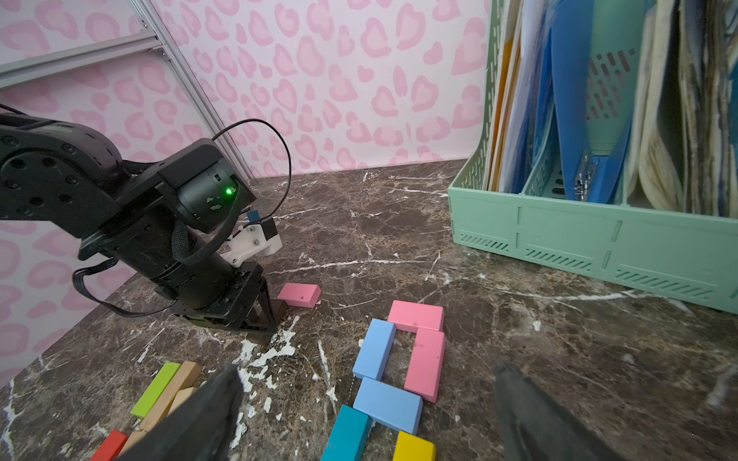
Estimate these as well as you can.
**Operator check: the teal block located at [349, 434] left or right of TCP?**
left

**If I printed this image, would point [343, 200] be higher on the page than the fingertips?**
yes

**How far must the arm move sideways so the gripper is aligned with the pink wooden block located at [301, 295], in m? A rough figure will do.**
0.10 m to the left

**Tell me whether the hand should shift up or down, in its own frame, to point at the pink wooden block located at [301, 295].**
down

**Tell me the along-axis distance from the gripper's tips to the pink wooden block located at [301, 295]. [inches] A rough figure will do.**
9 in

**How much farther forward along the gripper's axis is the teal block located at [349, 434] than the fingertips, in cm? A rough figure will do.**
7 cm

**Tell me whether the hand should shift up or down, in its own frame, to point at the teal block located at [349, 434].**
down

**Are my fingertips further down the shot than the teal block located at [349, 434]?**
no

